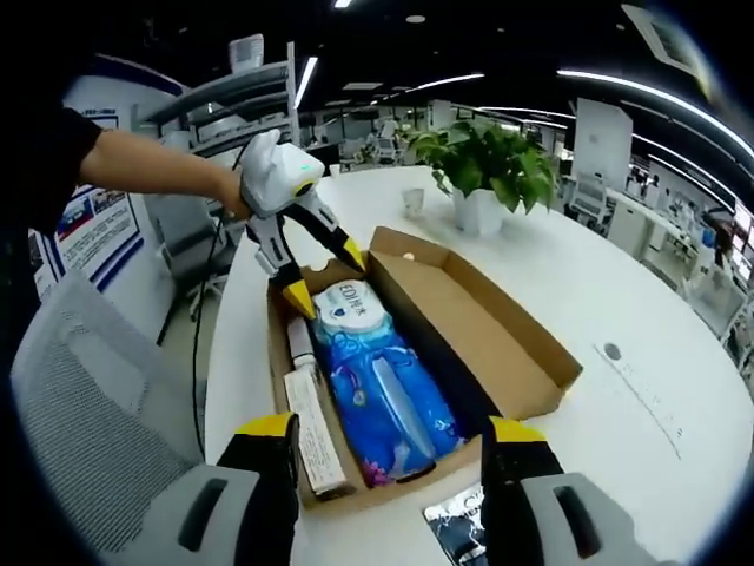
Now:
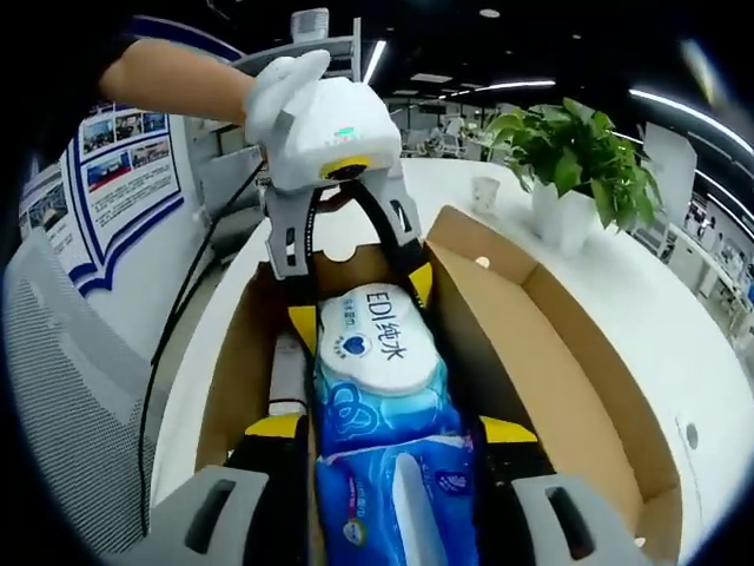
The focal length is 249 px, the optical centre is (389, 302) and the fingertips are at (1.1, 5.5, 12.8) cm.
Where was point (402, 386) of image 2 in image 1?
[368, 326]
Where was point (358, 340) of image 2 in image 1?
[341, 309]
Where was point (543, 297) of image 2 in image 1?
[457, 273]
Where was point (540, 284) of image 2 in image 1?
[453, 265]
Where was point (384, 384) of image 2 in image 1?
[359, 326]
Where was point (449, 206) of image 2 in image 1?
[380, 226]
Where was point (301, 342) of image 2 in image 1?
[303, 323]
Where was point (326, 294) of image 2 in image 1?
[314, 291]
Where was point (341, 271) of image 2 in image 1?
[321, 276]
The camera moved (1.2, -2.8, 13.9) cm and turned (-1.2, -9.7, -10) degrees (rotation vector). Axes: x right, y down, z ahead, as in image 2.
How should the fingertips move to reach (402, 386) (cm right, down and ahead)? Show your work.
In image 1: (368, 326)
Lens distortion: small
Without the rotation = (368, 326) rotated by (1.2, 9.7, 10) degrees = (407, 320)
Parallax in y = 320 − 386 = -66 px
Pixels from centre = 320 − 302 = 18 px
Depth = (focal length × move down − pixels from centre × move ahead) ÷ parallax = (249 × (-2.8) − 18 × 13.9) ÷ (-66) = (-697.2 − 250.2) ÷ (-66) = -947.4 ÷ (-66) = 14.4 cm
Right of the camera ≈ 0.8 cm
Down from the camera ≈ 5.0 cm
From the fingertips = (right, down, depth) − fingertips = (0.8, 5.0, 14.4) − (1.1, 5.5, 12.8) = (-0.3, -0.5, 1.6) cm
Between the fingers? no
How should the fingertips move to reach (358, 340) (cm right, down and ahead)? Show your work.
In image 1: (341, 309)
Lens distortion: small
Without the rotation = (341, 309) rotated by (1.2, 9.7, 10) degrees = (384, 299)
Parallax in y = 299 − 340 = -41 px
Pixels from centre = 299 − 302 = -3 px
Depth = (focal length × move down − pixels from centre × move ahead) ÷ parallax = (249 × (-2.8) − (-3) × 13.9) ÷ (-41) = (-697.2 − (-41.7)) ÷ (-41) = -655.5 ÷ (-41) = 16.0 cm
Right of the camera = (x − centre x) × depth ÷ focal length = (358 − 389) × 16.0 ÷ 249 = -2.0 cm
Down from the camera = (y − centre y) × depth ÷ focal length = (340 − 302) × 16.0 ÷ 249 = 2.4 cm
From the fingertips = (right, down, depth) − fingertips = (-2.0, 2.4, 16.0) − (1.1, 5.5, 12.8) = (-3.1, -3.1, 3.2) cm
Between the fingers? no
